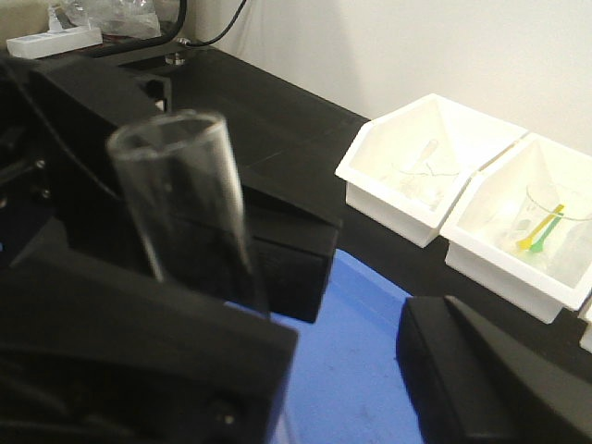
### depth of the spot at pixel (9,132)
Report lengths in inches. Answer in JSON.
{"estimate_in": 5.9}

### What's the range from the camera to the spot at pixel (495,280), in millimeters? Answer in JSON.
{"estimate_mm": 531}

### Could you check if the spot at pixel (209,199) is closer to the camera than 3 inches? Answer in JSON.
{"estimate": false}

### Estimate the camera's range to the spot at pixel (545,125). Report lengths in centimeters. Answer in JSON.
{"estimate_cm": 69.0}

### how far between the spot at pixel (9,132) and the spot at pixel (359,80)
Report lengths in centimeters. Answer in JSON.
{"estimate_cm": 79.6}

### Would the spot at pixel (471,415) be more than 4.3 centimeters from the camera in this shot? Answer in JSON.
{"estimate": true}

